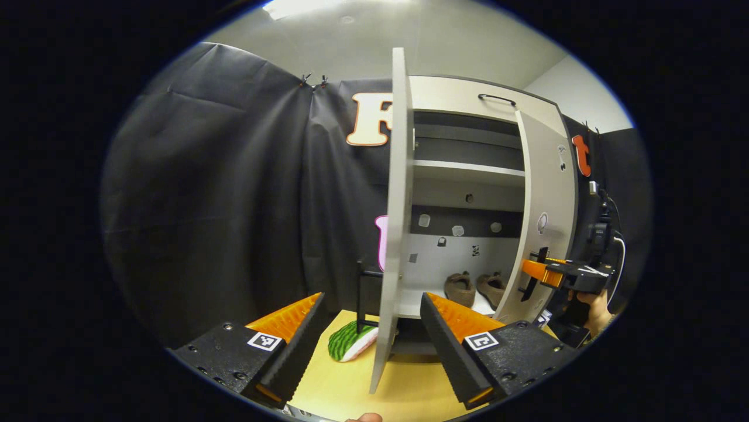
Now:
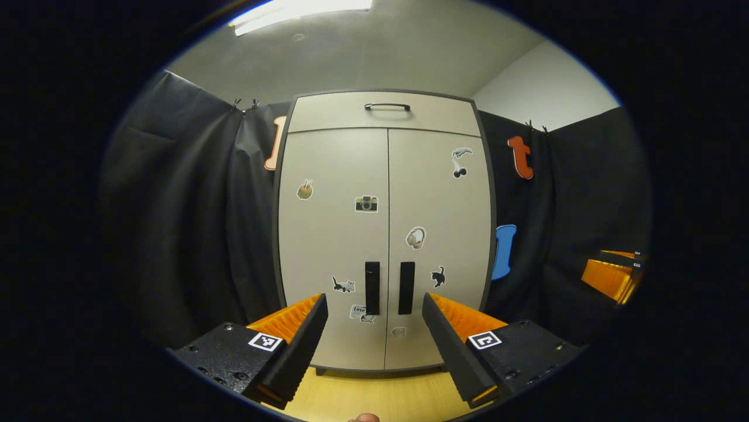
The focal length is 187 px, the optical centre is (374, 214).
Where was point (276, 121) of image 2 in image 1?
[355, 97]
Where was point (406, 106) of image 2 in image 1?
[512, 102]
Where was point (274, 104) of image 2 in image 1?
[348, 81]
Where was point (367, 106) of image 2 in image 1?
[481, 96]
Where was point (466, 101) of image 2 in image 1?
[551, 103]
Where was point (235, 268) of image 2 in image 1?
[308, 247]
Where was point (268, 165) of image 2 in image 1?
[352, 140]
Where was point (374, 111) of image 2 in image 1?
[487, 101]
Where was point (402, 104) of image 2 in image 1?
[508, 99]
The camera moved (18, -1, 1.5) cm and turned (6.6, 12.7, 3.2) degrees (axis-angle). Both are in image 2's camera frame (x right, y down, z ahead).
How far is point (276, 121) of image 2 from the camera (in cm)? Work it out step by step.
Match in image 1: (355, 97)
Lens distortion: too large to triangulate
Estimated depth ≈ 67.6 cm
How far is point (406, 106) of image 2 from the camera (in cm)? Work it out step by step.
Match in image 1: (512, 102)
Lens distortion: too large to triangulate
Estimated depth ≈ 37.7 cm
